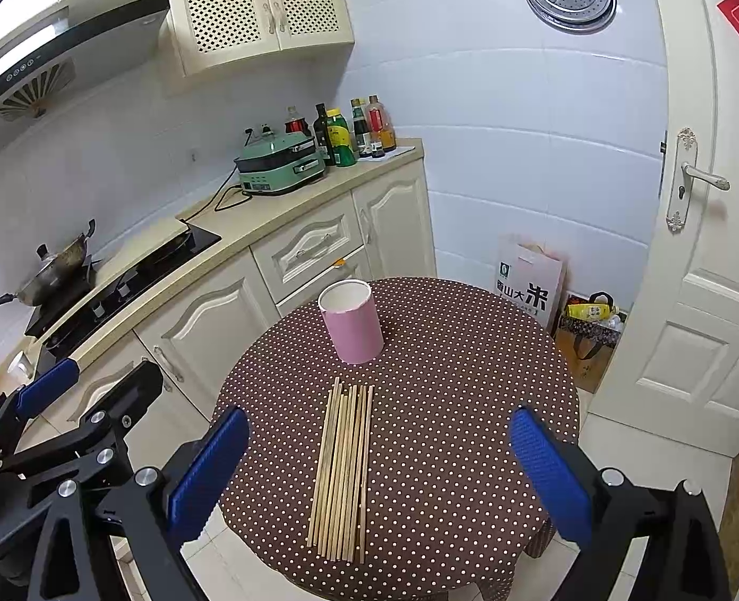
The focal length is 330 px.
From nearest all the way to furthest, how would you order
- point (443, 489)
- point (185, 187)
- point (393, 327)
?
point (443, 489) → point (393, 327) → point (185, 187)

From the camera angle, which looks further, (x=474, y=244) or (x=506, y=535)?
(x=474, y=244)

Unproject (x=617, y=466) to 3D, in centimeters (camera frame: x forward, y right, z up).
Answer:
(76.4, 84.1, -55.1)

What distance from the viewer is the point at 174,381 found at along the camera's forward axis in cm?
80.1

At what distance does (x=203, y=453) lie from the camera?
7.8 cm

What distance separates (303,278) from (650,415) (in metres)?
1.293

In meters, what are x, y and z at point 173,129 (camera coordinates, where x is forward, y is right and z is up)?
(0.997, -0.778, 0.685)

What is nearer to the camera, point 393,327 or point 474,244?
point 393,327

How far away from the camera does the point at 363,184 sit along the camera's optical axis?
1.086 m

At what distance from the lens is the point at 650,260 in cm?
57.4

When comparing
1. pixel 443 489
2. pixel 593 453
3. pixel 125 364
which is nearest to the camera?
pixel 443 489

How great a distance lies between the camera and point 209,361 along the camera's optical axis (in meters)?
0.875

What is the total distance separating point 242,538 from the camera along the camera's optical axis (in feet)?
0.998

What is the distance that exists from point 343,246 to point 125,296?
72.6 centimetres

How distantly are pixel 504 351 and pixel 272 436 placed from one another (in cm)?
36.6

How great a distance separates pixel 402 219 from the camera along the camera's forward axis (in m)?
1.287

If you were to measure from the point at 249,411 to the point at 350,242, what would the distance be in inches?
30.15

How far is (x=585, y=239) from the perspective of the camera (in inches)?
36.82

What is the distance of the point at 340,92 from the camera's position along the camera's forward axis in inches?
51.48

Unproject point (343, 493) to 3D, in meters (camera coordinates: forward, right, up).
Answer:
(0.337, -0.032, -0.226)

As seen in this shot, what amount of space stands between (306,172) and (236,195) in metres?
0.370

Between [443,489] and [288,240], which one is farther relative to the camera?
[288,240]

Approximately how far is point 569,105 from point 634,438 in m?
1.147
